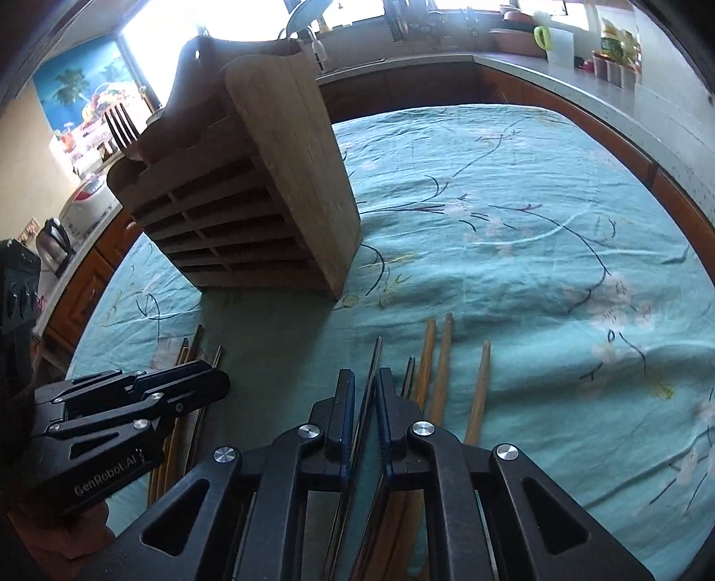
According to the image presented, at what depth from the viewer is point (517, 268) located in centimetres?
13.9

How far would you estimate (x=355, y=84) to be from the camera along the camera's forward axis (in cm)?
81.5

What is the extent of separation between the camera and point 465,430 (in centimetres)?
10.2

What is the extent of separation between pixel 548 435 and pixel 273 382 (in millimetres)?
140

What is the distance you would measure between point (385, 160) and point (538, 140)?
0.605 feet

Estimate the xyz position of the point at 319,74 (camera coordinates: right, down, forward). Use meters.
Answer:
(-0.220, -1.165, 1.002)

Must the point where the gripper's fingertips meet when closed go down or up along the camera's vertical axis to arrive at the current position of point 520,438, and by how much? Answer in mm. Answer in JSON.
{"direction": "down", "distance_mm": 19}

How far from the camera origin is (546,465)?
8.1cm

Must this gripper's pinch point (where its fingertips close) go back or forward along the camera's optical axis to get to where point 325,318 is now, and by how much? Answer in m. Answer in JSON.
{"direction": "forward", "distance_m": 0.028}

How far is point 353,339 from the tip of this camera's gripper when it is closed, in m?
0.03

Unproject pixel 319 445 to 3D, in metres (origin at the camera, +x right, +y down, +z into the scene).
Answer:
(-0.013, 0.041, 0.074)

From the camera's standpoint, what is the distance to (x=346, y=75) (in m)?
0.78

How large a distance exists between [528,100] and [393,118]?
1.326ft

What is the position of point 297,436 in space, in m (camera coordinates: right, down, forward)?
(-0.020, 0.039, 0.074)

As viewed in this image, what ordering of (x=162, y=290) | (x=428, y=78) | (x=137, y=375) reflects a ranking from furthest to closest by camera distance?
1. (x=428, y=78)
2. (x=162, y=290)
3. (x=137, y=375)

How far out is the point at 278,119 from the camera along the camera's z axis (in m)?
0.09

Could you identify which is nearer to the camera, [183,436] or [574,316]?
[574,316]

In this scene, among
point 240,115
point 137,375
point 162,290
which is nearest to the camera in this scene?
point 240,115

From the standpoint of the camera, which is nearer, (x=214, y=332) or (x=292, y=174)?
(x=292, y=174)

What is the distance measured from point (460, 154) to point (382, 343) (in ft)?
0.70

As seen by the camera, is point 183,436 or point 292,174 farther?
point 183,436

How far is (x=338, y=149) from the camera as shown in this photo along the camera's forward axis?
14.3cm

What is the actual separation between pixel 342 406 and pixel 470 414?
56mm

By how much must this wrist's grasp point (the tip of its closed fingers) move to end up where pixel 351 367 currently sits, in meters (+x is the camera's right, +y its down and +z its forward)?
(-0.007, -0.006, 0.006)

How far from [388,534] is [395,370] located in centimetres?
7.7

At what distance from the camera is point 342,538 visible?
8.7 cm

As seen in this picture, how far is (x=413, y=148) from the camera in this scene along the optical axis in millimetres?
260
